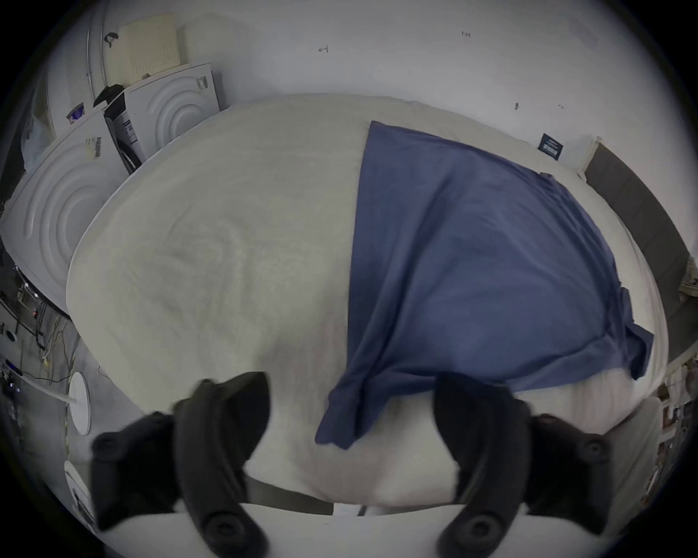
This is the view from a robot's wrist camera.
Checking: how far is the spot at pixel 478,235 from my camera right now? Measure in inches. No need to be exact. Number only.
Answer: 8
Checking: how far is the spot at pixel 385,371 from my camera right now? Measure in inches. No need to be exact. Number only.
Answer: 5
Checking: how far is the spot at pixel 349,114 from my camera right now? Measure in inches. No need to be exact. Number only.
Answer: 17
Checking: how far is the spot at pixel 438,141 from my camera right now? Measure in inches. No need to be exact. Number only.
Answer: 14
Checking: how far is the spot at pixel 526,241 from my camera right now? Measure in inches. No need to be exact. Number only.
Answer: 9
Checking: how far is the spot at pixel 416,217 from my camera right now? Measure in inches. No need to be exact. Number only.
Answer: 9
